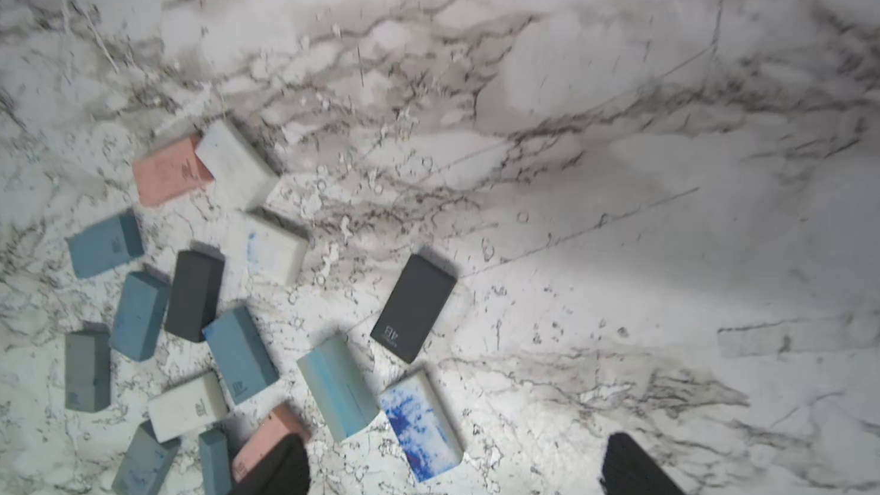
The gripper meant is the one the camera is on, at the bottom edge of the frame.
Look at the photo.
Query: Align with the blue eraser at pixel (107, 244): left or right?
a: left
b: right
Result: a
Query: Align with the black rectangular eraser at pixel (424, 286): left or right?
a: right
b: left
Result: b
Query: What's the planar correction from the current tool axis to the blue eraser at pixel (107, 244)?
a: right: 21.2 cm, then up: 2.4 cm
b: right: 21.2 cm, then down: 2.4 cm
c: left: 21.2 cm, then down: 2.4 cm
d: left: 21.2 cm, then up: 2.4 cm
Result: c
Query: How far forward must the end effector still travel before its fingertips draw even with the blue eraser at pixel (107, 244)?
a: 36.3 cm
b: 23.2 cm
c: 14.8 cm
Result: c
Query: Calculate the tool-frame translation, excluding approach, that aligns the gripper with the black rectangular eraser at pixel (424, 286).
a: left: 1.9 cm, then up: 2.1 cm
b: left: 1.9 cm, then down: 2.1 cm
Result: b
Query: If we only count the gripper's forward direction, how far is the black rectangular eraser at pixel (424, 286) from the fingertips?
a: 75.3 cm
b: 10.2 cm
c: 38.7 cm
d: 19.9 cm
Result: b
